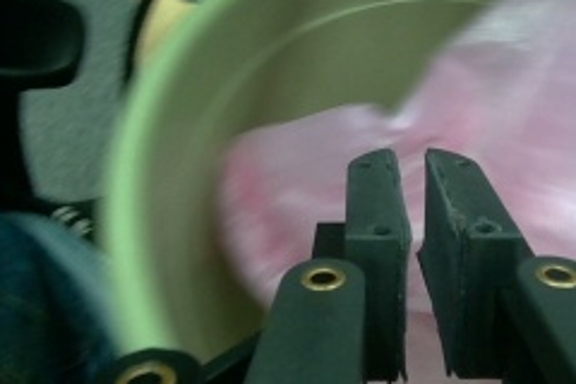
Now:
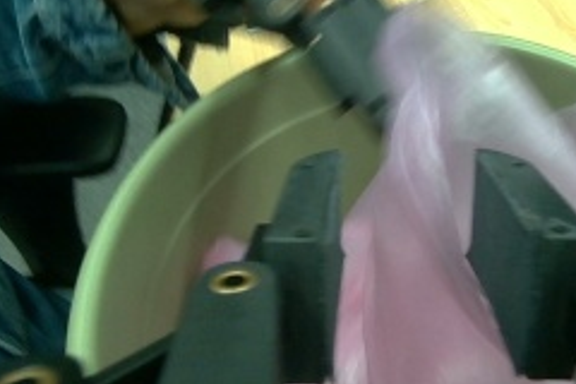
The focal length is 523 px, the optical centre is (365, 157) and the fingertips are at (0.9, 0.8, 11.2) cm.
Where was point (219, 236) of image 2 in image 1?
[255, 126]
